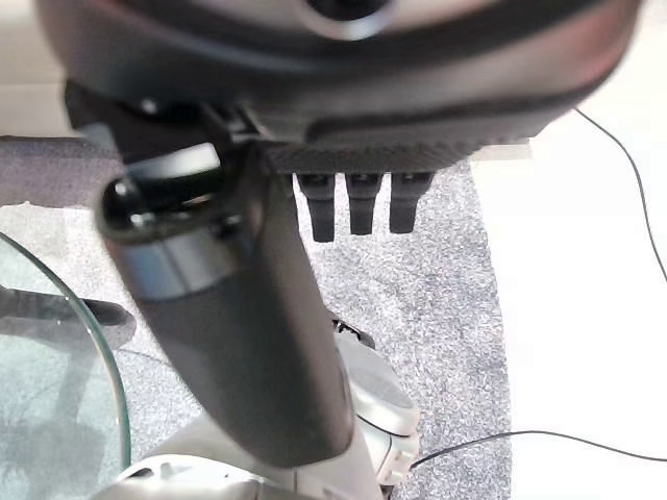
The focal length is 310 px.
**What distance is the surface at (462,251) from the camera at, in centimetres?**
61.6 cm

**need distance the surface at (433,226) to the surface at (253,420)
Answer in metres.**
0.605 m

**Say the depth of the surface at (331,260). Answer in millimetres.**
613 mm

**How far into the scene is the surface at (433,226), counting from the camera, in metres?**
0.628 m

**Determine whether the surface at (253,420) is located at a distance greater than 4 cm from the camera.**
yes

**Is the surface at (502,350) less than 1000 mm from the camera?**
yes

